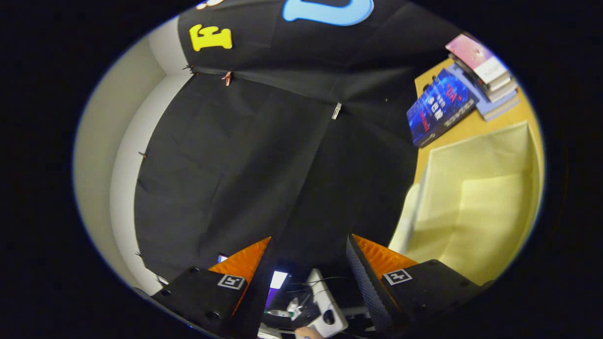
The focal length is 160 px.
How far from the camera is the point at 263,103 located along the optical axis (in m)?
0.807

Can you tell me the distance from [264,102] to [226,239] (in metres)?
0.867

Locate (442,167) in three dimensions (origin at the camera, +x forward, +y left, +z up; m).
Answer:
(0.179, -0.214, 0.005)

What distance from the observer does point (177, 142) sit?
29.45 inches

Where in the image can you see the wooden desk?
(490, 125)

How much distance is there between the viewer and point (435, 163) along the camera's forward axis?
181mm

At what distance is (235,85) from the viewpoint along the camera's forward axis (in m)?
0.800

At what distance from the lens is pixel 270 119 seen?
31.37 inches

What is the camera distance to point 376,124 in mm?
792

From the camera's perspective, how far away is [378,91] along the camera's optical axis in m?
0.678

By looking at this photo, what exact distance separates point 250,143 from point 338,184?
0.493 metres

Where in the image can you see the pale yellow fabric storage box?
(478, 211)

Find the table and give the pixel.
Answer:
(465,125)

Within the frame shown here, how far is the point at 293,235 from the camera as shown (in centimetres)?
74.3

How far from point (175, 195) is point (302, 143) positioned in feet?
2.656

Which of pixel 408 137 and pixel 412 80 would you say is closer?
pixel 412 80

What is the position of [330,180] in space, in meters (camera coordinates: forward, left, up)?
(0.771, -0.138, -0.061)

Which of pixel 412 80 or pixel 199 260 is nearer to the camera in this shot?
pixel 412 80

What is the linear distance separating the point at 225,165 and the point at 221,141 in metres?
0.151
